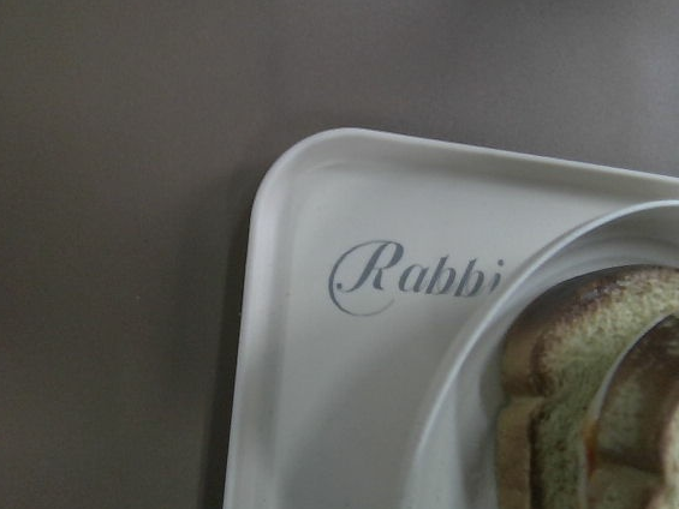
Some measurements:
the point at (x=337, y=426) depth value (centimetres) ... 19.2
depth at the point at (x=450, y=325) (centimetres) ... 20.4
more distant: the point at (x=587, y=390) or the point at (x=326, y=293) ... point at (x=326, y=293)
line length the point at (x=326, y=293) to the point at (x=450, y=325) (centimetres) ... 4.8
